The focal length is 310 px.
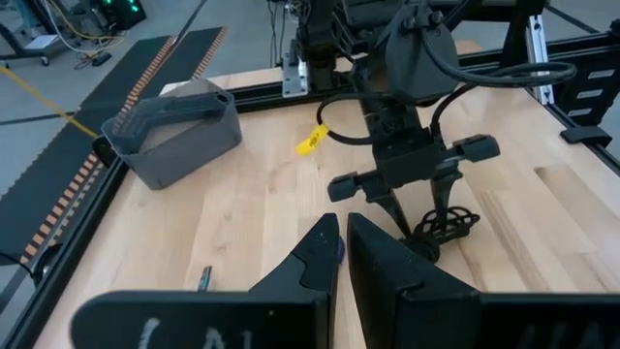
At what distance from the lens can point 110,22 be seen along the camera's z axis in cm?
381.0

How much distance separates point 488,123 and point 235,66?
254.7 cm

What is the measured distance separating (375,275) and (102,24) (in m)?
4.755

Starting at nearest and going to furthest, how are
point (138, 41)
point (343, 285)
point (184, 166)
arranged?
1. point (343, 285)
2. point (184, 166)
3. point (138, 41)

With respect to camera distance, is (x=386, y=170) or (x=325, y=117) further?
(x=325, y=117)

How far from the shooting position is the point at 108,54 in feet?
10.945

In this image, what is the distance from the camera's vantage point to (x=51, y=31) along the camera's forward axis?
11.827 feet

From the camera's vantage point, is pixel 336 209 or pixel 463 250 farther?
pixel 336 209

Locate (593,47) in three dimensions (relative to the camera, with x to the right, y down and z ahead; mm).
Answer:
(536, -246, 593)

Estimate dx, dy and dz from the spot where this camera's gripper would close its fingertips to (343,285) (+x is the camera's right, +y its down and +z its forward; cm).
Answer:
(2.4, 10.1, 23.9)

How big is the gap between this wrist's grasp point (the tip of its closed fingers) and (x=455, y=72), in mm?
184

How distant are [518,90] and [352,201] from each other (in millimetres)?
389

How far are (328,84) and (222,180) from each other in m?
0.278

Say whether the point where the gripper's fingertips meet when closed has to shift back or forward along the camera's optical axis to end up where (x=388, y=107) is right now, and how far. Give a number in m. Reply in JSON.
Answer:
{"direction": "forward", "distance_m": 0.199}

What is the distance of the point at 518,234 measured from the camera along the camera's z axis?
36.3 cm

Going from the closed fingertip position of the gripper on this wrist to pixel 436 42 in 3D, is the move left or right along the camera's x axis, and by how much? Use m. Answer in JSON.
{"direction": "right", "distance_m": 0.087}

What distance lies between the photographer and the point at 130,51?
10.929ft

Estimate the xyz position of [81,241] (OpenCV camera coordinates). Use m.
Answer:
(-0.322, 0.090, 0.432)

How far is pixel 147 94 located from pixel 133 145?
2.368 m

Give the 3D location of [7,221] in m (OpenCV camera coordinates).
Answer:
(-1.691, 0.245, 1.720)

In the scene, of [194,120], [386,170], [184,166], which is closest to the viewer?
[386,170]

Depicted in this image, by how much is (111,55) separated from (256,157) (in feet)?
12.095

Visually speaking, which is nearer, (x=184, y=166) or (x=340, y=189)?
(x=340, y=189)

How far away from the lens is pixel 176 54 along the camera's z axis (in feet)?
10.098

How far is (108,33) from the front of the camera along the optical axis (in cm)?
374.1

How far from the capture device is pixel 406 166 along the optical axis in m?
0.289

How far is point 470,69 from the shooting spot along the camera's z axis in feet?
1.966
